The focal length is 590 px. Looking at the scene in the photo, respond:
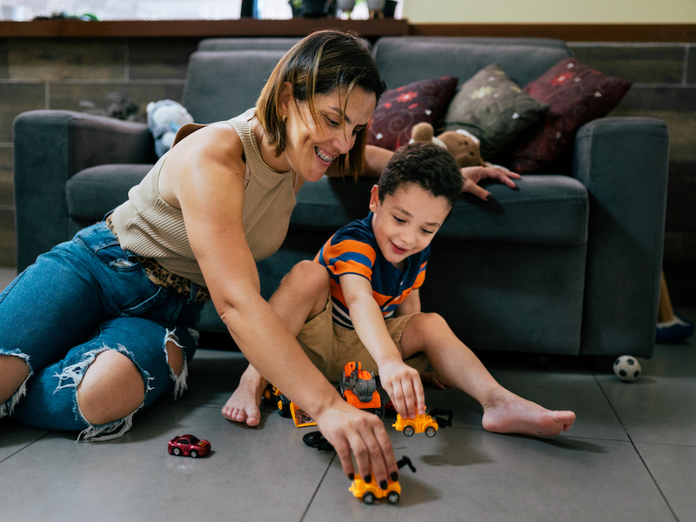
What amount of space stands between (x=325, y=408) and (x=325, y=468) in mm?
189

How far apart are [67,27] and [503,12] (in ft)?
6.10

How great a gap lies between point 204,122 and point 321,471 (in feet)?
5.05

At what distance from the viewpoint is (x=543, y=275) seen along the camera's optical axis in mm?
1402

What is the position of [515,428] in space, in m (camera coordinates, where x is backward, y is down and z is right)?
(-1.04, 0.30, 0.30)

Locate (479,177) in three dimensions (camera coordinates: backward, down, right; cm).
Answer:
(-138, -20, 31)

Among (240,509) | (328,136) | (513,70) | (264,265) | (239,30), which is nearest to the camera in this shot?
(240,509)

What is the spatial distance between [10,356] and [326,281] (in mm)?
574

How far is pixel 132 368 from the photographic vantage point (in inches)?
40.4

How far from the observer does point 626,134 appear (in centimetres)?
137

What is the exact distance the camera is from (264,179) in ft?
3.47

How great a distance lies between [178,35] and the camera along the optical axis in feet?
8.17

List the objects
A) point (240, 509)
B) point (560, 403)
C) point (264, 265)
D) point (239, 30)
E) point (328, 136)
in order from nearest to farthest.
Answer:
point (240, 509)
point (328, 136)
point (560, 403)
point (264, 265)
point (239, 30)

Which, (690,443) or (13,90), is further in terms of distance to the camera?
(13,90)

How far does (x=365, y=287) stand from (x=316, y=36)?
451 millimetres

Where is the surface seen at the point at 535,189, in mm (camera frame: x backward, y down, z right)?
(-1351, -165, 430)

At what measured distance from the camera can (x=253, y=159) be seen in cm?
103

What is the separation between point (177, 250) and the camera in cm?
110

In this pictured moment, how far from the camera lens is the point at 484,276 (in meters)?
1.43

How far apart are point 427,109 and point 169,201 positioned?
99 cm

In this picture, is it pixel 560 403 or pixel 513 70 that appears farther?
pixel 513 70

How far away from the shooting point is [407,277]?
4.05ft

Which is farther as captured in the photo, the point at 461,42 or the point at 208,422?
the point at 461,42
